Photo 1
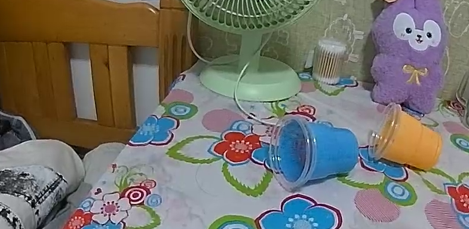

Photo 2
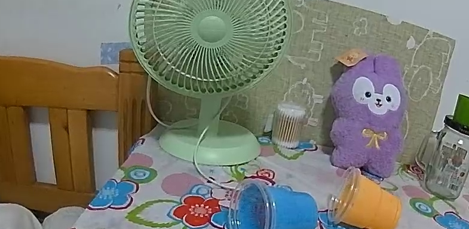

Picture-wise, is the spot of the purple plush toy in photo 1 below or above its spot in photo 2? above
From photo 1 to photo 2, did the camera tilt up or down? up
